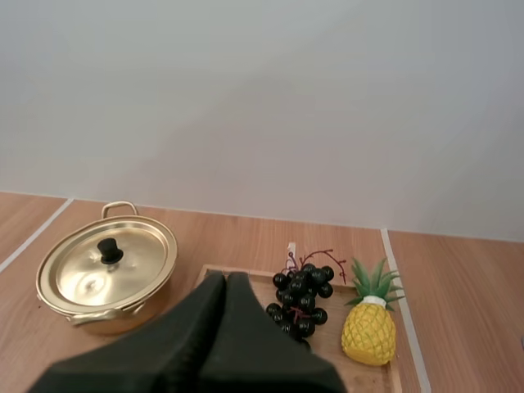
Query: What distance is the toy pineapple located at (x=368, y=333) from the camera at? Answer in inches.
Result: Around 13.7 inches.
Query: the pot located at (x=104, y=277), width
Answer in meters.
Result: Close to 0.170 meters.
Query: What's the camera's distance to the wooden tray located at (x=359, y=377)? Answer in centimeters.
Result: I'd estimate 36.3 centimeters.
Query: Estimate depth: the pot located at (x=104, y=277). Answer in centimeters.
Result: It's about 38.9 centimeters away.
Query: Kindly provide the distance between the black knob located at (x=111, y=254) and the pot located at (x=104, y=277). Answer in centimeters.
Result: Around 3.0 centimeters, point to point.
